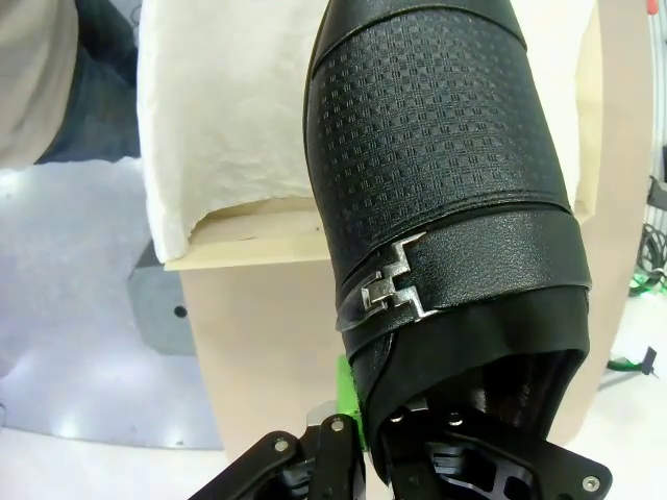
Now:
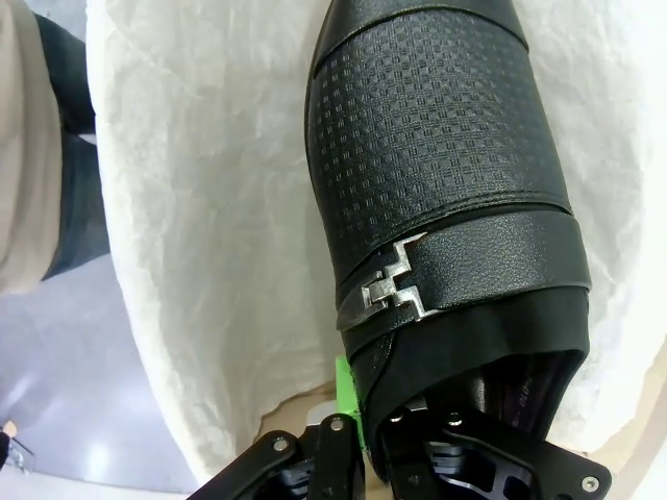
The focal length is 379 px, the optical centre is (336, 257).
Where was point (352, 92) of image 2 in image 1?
moved
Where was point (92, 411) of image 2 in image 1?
[64, 359]
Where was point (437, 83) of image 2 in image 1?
moved
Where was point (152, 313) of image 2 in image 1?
[152, 55]
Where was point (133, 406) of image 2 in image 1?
[104, 353]
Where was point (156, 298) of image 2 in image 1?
[156, 47]
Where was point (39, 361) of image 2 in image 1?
[16, 308]
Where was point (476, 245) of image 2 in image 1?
moved
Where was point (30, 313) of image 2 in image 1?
[12, 257]
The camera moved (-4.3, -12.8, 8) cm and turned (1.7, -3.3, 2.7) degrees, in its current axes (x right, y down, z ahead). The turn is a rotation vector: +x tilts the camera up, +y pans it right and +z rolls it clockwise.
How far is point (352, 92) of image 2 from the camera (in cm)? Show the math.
Match in image 1: it moved, so can't triangulate
Depth ≈ 11.2 cm
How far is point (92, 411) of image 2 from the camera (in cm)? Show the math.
Match in image 1: (64, 359)
Lens distortion: too large to triangulate
Depth ≈ 137.6 cm
